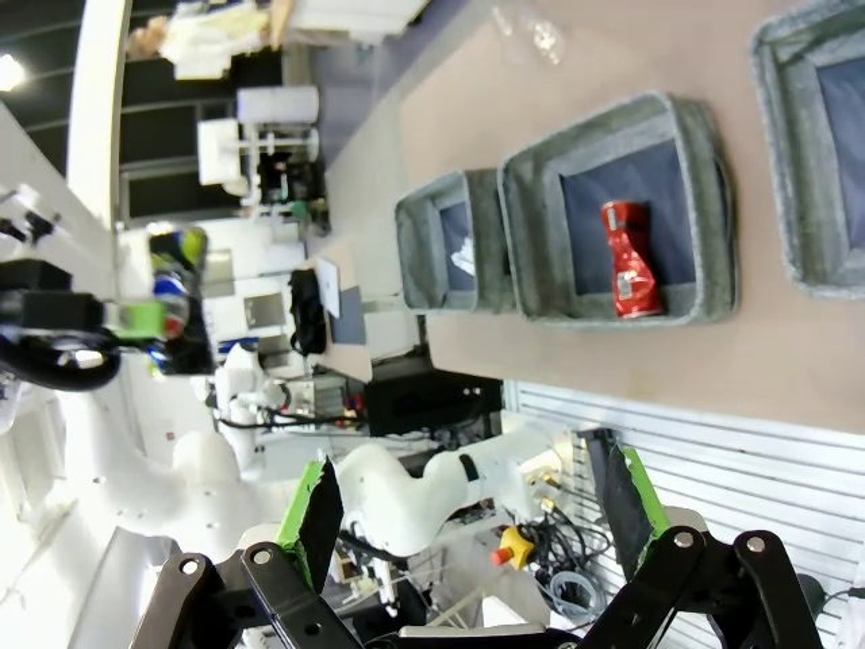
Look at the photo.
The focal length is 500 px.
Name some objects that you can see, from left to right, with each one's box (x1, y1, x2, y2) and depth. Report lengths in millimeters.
black backpack: [289, 269, 327, 357]; 2438 mm
gray fabric basket: [396, 169, 515, 312]; 900 mm
white crumpled item: [450, 238, 476, 277]; 835 mm
crumpled clear plastic: [492, 0, 566, 66]; 626 mm
gray fabric basket: [499, 93, 737, 329]; 467 mm
crushed red can: [601, 201, 665, 319]; 488 mm
gray fabric basket: [751, 0, 865, 299]; 282 mm

